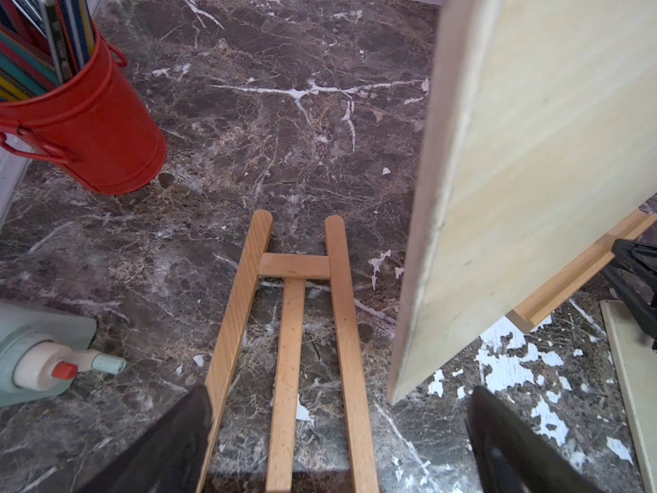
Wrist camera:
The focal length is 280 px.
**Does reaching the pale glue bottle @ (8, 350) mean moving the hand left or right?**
left

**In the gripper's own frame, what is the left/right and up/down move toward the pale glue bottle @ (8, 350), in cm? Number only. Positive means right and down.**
(-19.8, 4.5)

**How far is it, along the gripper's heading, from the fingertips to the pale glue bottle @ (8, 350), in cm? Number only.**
6.1

